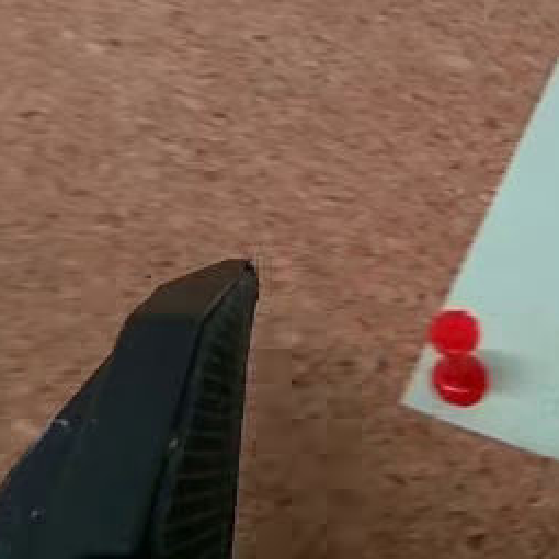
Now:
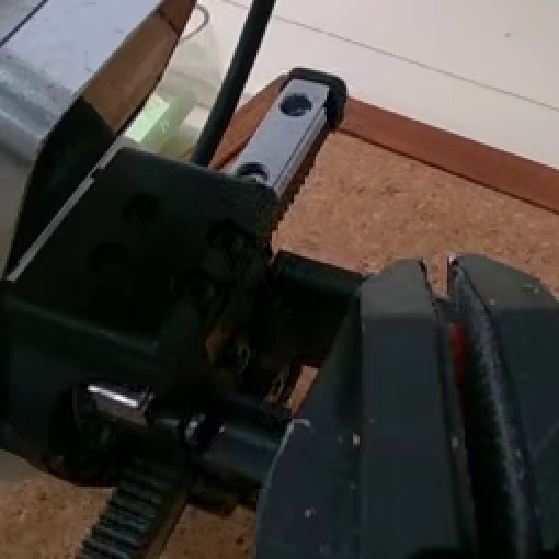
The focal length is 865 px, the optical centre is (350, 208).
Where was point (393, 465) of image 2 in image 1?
on the gripper
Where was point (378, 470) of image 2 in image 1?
on the gripper
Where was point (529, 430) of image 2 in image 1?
on the gripper
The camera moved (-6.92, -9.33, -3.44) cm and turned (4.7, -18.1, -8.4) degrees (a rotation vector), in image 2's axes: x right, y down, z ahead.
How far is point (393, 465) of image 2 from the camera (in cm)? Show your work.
In image 1: it moves with the camera, so can't triangulate
Estimated depth ≈ 6.2 cm
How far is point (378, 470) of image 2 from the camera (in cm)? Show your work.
In image 1: it moves with the camera, so can't triangulate
Estimated depth ≈ 6.2 cm
